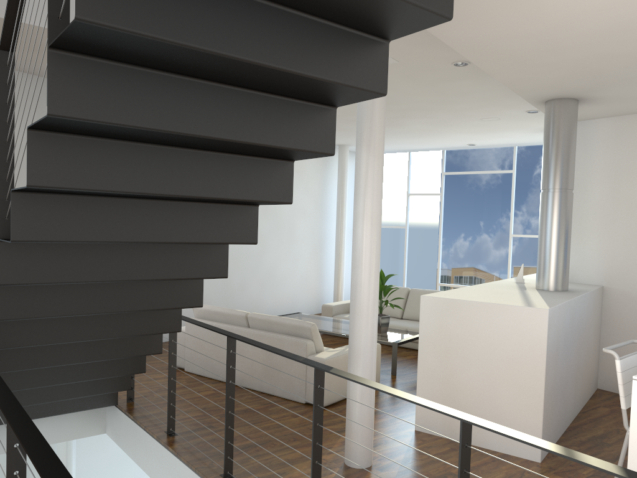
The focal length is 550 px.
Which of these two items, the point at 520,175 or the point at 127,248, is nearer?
the point at 127,248

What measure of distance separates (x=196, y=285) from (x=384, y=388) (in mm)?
1214

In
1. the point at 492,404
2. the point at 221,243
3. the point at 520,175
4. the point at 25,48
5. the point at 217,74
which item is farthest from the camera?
the point at 520,175

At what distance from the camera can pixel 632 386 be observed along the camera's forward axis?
2049 millimetres

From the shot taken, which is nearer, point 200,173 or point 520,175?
point 200,173

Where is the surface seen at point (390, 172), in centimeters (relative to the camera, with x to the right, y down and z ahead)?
(111, -124, 849)

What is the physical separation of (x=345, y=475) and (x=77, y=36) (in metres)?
2.32

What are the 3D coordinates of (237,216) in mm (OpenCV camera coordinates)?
(-330, -152, 2258)

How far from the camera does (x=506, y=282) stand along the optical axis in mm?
4443

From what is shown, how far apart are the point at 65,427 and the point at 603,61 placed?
404cm

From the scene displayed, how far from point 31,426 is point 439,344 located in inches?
95.0

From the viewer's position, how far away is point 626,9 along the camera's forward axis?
2321mm

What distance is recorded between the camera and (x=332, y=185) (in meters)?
8.04

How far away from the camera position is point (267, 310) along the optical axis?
7.01 m

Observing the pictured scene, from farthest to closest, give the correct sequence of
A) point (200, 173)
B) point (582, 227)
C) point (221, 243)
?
point (582, 227), point (221, 243), point (200, 173)

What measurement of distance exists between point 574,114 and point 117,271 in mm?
3258

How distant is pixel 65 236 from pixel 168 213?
0.37 metres

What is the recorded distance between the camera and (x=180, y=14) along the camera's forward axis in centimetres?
129

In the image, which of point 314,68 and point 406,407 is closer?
point 314,68

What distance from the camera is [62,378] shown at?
3035 millimetres

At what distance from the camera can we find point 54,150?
1.59 metres

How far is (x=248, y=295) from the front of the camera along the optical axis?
6715 mm

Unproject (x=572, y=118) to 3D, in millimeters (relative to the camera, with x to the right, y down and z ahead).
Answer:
(1781, -945, 3865)
